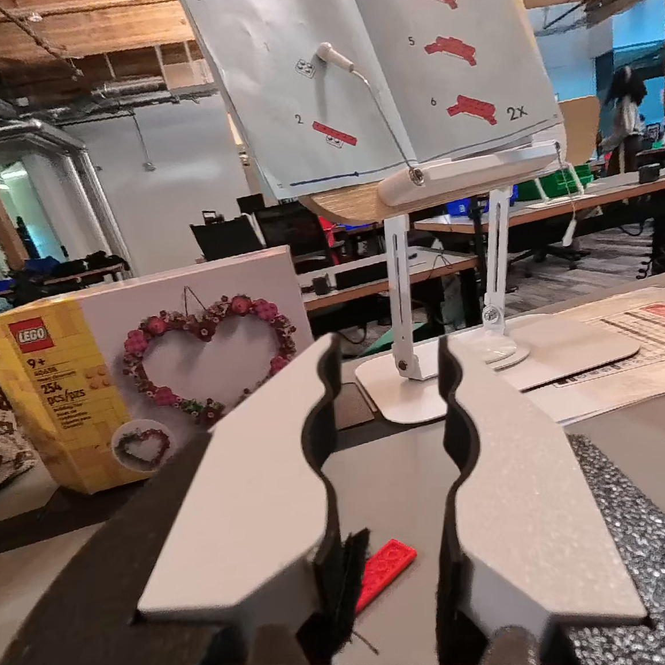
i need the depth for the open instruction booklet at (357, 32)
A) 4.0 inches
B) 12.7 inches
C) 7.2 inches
B) 12.7 inches
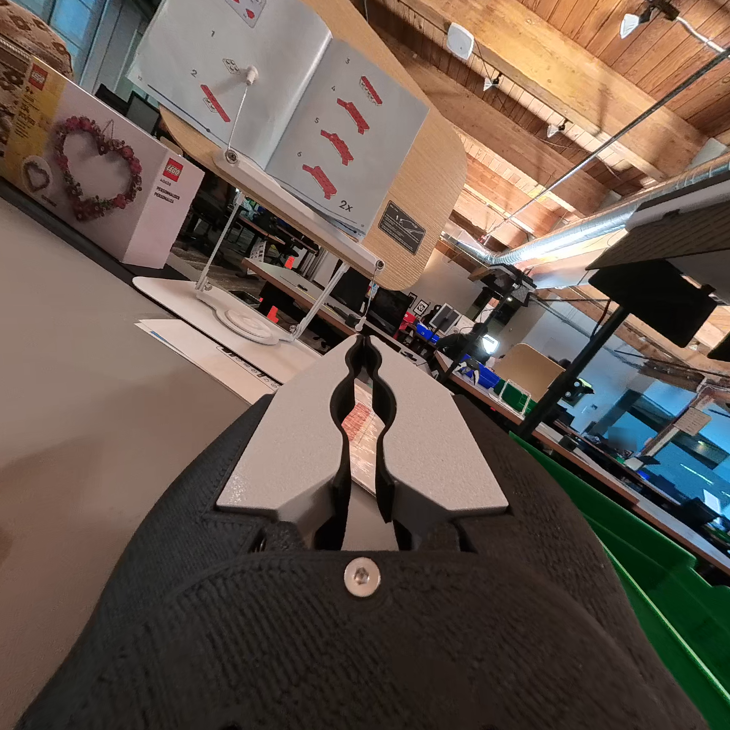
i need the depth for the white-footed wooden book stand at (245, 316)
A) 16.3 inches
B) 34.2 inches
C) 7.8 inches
A) 16.3 inches
